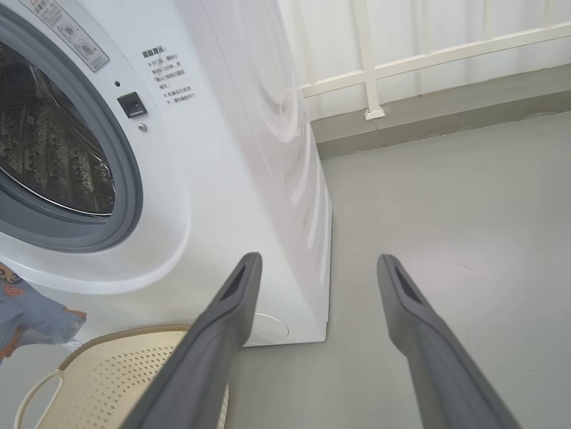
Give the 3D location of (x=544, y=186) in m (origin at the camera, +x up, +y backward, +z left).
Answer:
(0.063, -0.592, -0.586)

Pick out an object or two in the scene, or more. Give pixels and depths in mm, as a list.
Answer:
- white railing [465,48]: 839 mm
- cream basket [108,339]: 503 mm

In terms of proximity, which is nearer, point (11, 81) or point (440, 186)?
point (11, 81)

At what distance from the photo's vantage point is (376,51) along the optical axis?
0.899 m

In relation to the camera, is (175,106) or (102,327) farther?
(102,327)

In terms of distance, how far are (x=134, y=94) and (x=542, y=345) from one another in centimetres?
58.8

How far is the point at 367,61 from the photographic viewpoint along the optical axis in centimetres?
88.2

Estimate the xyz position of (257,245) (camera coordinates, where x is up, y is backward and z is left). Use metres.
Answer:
(-0.037, -0.351, 0.032)

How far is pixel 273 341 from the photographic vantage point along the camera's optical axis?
0.488m

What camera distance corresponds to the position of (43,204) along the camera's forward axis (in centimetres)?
47.7

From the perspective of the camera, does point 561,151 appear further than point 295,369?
Yes

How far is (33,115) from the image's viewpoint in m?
0.572

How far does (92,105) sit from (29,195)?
0.286m

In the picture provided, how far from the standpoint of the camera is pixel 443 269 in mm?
523

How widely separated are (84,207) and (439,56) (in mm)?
1022

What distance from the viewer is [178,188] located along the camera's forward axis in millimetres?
333

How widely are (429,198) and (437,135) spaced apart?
335 mm

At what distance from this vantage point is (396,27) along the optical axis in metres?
0.853
